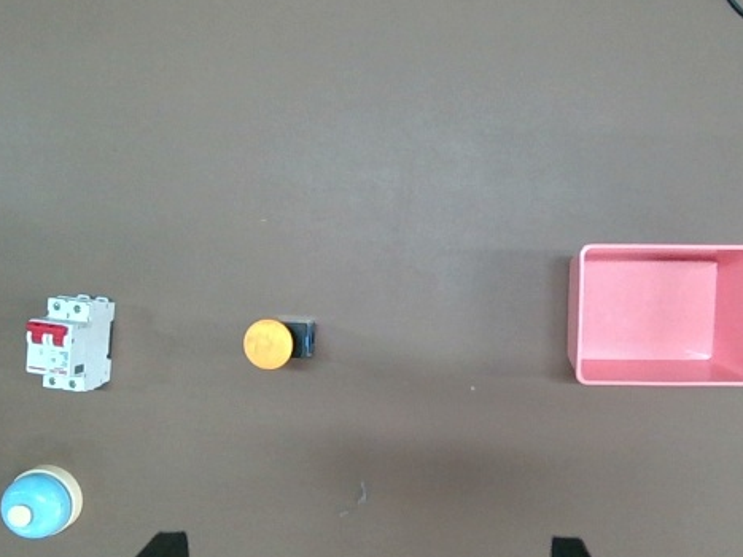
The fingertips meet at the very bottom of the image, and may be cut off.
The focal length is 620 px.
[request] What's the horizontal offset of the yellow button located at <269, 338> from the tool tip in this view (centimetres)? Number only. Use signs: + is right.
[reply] -9.8
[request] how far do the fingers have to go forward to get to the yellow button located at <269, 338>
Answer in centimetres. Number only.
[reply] 31.3
